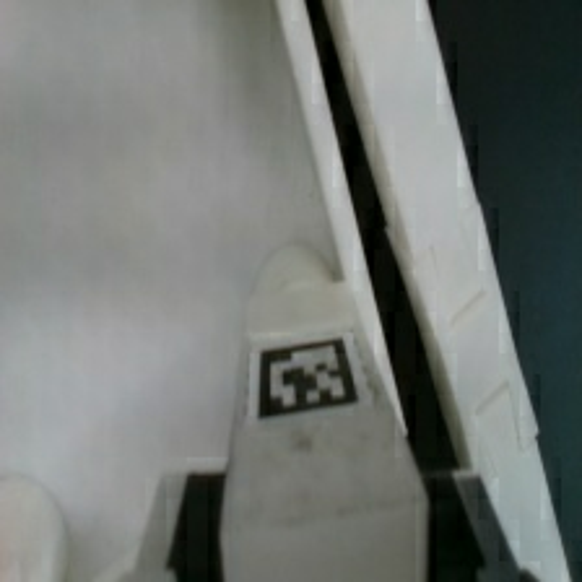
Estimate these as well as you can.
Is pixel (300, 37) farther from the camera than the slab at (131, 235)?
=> nope
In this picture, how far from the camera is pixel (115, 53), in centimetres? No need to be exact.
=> 13 centimetres
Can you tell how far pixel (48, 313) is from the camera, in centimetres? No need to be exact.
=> 14 centimetres
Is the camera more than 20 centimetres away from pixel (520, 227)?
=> nope
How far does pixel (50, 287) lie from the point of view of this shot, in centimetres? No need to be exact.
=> 14 centimetres
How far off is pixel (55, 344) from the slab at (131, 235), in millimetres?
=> 34 millimetres
